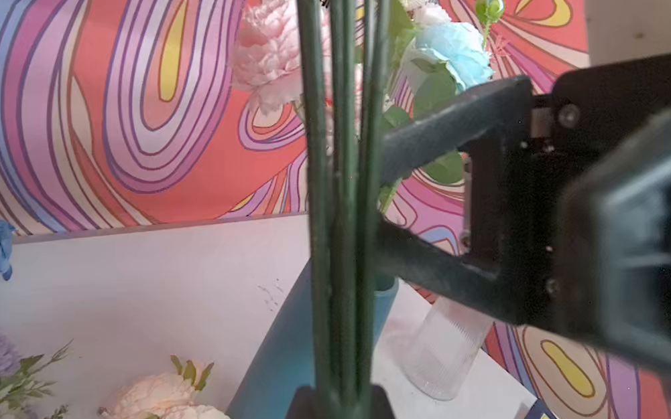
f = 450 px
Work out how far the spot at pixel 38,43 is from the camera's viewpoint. 48.0 centimetres
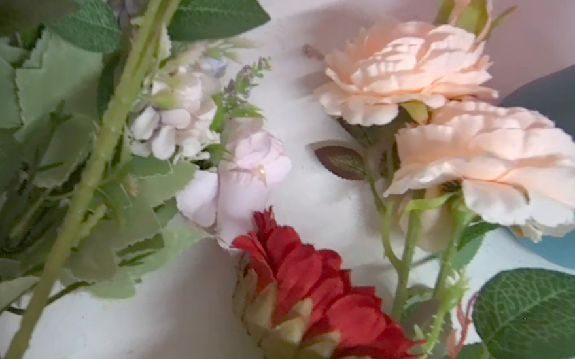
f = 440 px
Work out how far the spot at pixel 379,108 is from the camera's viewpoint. 22.0 centimetres
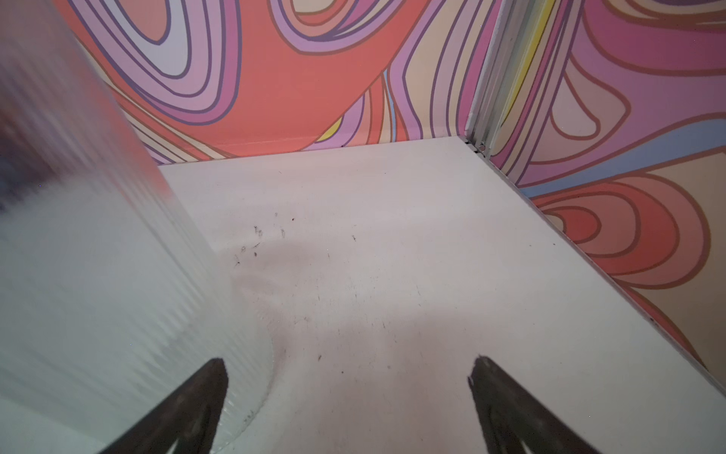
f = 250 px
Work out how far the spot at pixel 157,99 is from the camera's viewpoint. 35.0 centimetres
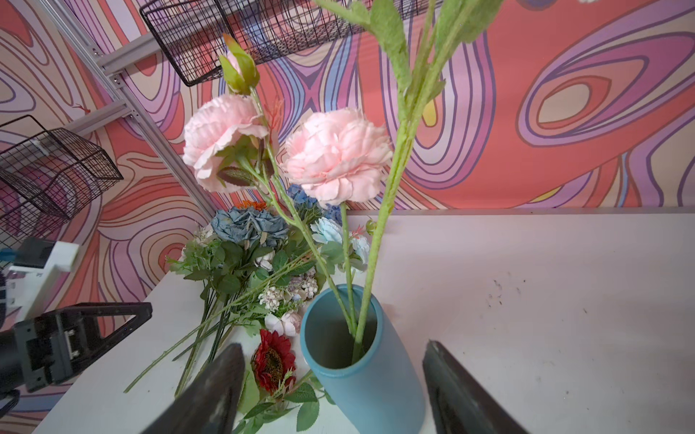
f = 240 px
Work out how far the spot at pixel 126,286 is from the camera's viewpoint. 66.8 centimetres
